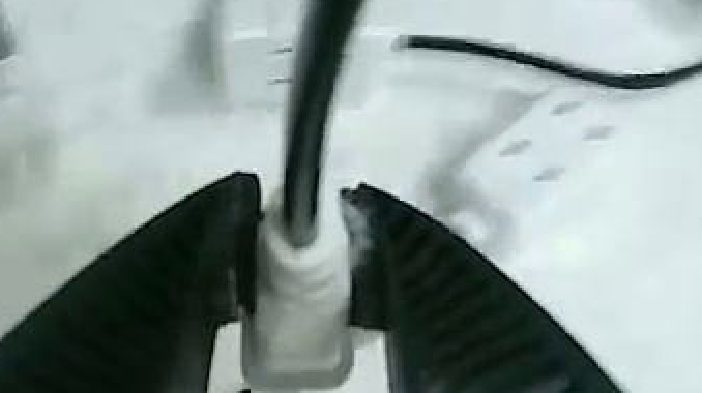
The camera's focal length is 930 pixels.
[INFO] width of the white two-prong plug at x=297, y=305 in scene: 1.2 cm
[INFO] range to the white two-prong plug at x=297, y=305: 12.2 cm
